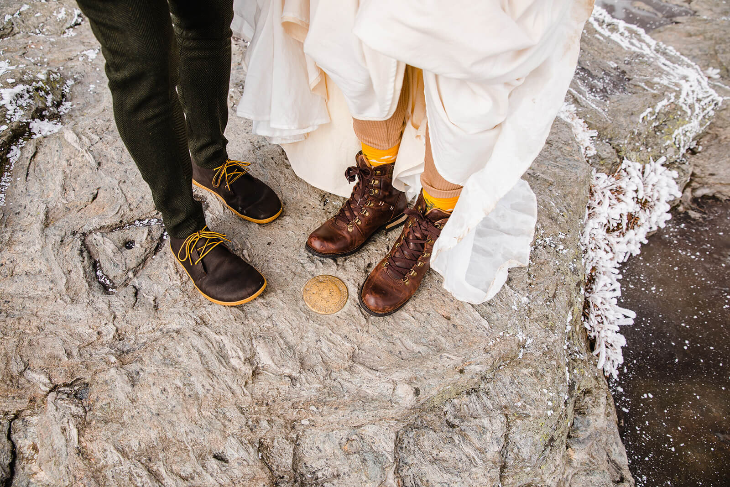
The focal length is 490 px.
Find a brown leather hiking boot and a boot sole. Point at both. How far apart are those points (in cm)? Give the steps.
Brown leather hiking boot: at (404, 263), depth: about 91.1 cm
Boot sole: at (358, 248), depth: about 99.7 cm
Offset across the image: about 8.9 cm
Depth offset = 99.7 - 91.1 = 8.6 cm
Total distance = sqrt(offset across the image^2 + depth offset^2) = sqrt(8.9^2 + 8.6^2) = 12.4 cm
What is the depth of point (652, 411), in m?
1.039
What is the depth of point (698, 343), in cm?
113.9
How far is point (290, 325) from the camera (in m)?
0.889
